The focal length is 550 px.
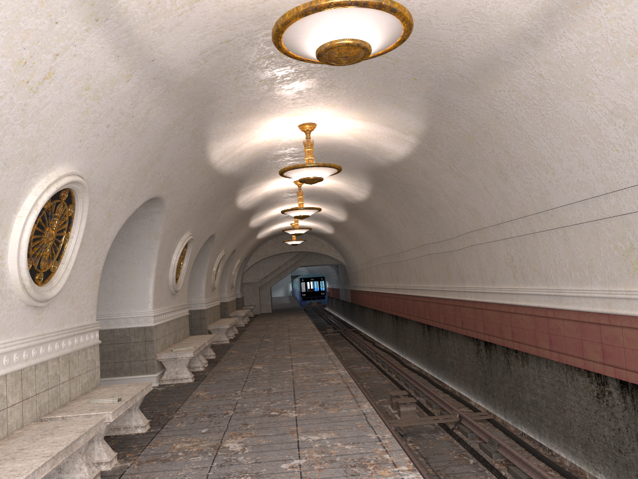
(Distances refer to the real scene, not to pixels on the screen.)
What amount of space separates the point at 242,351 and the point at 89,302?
7.13 meters

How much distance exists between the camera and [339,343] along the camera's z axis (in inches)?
916

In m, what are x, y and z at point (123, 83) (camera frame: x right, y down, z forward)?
(-1.67, -1.32, 4.70)

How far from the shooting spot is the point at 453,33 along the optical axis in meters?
5.23

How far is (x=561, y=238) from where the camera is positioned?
21.6 ft

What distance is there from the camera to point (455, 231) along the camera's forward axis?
33.2 feet

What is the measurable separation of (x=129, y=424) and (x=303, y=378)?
10.8ft

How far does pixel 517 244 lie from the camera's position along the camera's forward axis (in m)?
7.80

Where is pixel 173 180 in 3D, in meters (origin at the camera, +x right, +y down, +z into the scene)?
(-2.07, -0.84, 7.85)

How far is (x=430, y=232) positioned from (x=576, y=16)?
7.56 meters

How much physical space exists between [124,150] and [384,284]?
13.9m

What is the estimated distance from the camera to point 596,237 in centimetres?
585

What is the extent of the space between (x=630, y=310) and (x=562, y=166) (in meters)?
1.61

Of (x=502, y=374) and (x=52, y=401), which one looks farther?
(x=502, y=374)

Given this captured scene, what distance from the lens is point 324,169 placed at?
8.47 meters

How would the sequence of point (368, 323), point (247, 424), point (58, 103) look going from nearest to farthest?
point (58, 103), point (247, 424), point (368, 323)

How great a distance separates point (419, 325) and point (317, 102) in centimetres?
850

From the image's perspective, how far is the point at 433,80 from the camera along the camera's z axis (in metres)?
6.32

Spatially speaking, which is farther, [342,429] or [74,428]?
[342,429]

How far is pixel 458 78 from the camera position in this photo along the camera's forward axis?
6.03 meters

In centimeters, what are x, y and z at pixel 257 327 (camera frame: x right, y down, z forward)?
(-221, 318, 1991)

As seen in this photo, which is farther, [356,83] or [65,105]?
[356,83]

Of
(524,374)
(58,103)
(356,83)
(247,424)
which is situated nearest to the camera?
(58,103)
